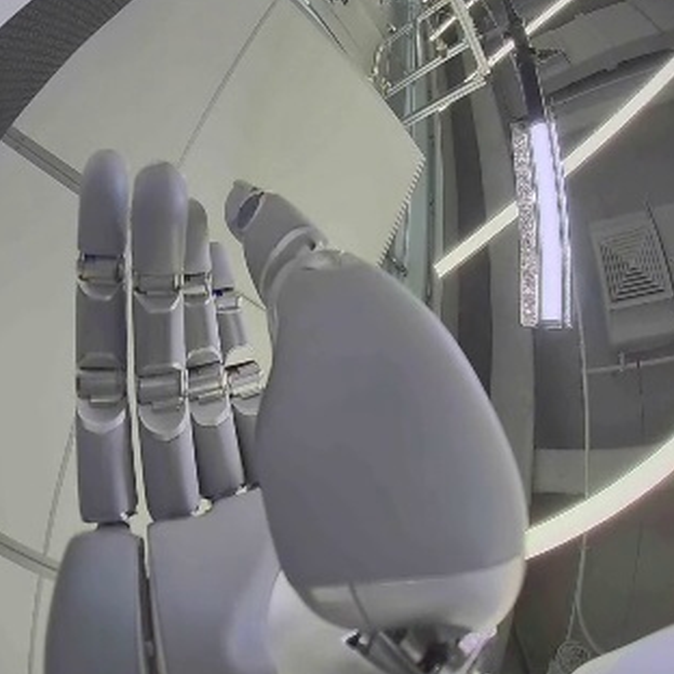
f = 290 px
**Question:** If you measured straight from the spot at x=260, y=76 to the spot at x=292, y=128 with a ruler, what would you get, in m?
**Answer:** 0.224 m

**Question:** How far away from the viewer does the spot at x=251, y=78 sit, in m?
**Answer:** 0.950 m

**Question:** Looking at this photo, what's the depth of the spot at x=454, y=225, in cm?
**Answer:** 262.4 cm

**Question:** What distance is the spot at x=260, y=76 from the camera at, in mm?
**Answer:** 961 mm

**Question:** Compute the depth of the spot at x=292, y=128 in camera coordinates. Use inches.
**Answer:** 42.8 in

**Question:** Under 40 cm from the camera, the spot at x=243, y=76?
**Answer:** No

